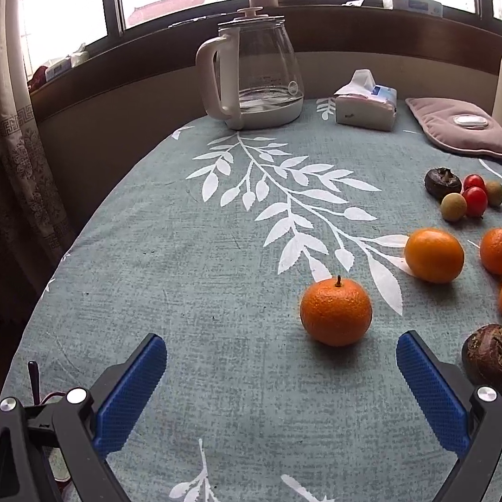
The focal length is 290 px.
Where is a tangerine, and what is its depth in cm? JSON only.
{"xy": [333, 308], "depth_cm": 14.3}
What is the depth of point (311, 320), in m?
0.15
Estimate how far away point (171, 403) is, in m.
0.13
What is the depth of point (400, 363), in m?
0.10
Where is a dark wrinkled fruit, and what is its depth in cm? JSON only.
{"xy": [441, 182], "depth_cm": 24.8}
